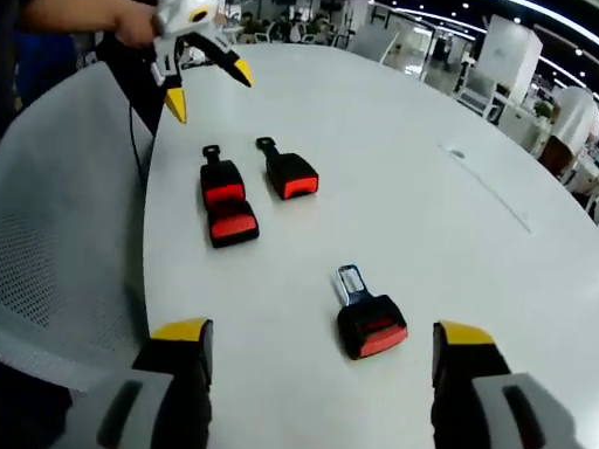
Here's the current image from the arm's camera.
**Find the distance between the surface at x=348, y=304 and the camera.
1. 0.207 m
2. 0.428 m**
1.

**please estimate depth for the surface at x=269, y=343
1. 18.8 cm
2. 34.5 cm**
1.

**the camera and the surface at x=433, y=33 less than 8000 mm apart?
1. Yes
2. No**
1.

